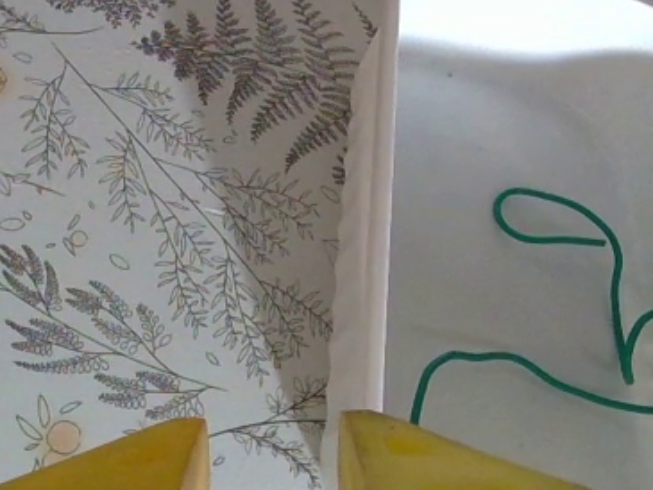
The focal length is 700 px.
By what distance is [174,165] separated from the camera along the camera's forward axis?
0.868ft

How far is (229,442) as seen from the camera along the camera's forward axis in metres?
0.235

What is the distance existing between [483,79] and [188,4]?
142 mm

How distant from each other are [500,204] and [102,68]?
17.7cm

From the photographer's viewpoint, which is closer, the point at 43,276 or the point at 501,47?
the point at 43,276

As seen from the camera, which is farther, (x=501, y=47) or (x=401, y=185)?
(x=501, y=47)

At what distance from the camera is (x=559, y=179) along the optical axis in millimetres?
329

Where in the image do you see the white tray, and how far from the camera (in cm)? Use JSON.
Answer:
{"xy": [371, 231], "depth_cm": 20.9}

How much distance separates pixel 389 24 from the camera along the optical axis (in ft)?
0.789

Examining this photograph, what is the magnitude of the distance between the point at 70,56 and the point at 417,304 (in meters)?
0.169

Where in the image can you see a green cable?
(616, 321)

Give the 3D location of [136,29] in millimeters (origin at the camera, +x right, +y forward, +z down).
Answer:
(-80, 281, -90)

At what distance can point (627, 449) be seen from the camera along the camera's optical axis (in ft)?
0.943

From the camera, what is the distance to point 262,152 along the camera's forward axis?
281 millimetres

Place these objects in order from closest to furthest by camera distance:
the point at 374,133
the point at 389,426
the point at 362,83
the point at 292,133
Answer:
the point at 389,426 → the point at 374,133 → the point at 362,83 → the point at 292,133

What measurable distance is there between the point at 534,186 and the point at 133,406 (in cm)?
19.9

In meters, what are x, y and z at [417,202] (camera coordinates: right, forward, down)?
(0.037, 0.295, -0.018)

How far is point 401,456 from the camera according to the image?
3.14 inches

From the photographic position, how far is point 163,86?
0.275 metres
